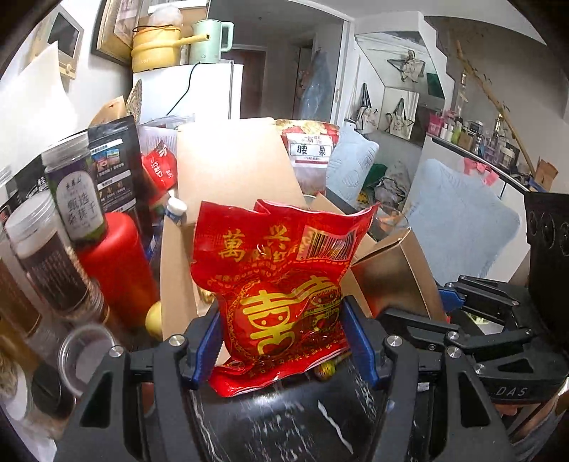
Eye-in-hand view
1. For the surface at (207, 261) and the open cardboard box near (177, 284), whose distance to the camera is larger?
The open cardboard box near (177, 284), I'd say.
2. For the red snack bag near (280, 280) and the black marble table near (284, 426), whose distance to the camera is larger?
The black marble table, I'd say.
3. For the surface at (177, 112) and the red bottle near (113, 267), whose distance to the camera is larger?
The surface at (177, 112), I'd say.
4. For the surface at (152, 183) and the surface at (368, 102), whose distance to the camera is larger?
The surface at (368, 102), I'd say.
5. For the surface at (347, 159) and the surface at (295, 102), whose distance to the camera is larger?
The surface at (295, 102), I'd say.
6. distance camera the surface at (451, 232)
Its depth is about 60 cm.
